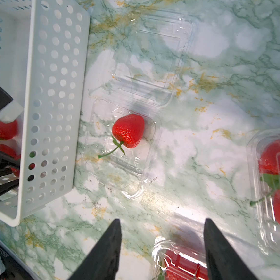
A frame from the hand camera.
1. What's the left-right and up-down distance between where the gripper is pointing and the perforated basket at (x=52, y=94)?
Lining up the fingers on the perforated basket at (x=52, y=94) means moving them 139mm to the left and 39mm up.
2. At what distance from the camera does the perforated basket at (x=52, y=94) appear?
The estimated depth of the perforated basket at (x=52, y=94) from the camera is 211mm.
